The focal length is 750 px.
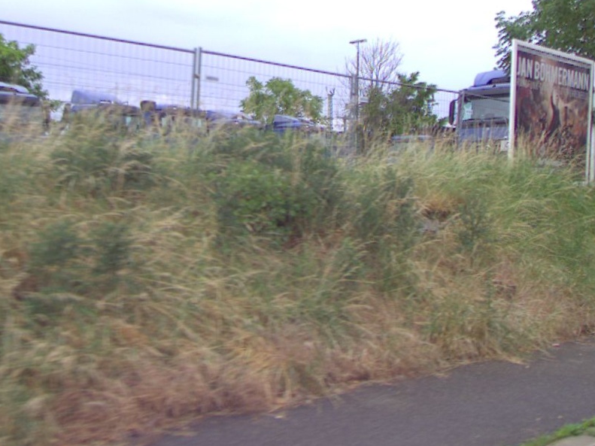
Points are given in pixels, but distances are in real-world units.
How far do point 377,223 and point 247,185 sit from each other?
1.56 meters

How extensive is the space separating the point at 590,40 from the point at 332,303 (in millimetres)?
14599

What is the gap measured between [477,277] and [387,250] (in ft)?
4.98

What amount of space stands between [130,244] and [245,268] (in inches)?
57.0

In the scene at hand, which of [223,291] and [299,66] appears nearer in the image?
[223,291]

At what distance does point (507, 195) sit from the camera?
513 inches

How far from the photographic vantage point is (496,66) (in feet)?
80.4

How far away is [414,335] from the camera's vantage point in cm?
748

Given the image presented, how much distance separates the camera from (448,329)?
25.2 ft

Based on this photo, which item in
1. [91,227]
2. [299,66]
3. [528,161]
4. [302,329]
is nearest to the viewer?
[91,227]

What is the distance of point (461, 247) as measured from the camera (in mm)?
9865

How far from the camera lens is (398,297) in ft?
27.0

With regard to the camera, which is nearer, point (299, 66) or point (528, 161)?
point (299, 66)

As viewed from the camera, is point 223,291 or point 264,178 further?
point 264,178

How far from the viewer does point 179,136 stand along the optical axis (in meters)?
9.65

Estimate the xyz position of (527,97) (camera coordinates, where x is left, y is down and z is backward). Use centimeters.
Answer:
(-461, -247, -1621)

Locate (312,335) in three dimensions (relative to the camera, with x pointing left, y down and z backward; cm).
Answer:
(-11, 95, -667)

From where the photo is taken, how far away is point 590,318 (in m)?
10.1

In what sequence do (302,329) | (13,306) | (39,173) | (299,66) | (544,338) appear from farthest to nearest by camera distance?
1. (299,66)
2. (544,338)
3. (39,173)
4. (302,329)
5. (13,306)

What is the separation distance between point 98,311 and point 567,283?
770 centimetres

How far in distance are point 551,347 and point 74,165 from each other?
5460mm

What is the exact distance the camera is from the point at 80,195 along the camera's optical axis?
785 centimetres

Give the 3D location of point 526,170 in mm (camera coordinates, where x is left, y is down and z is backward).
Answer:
(-3980, -904, -14077)
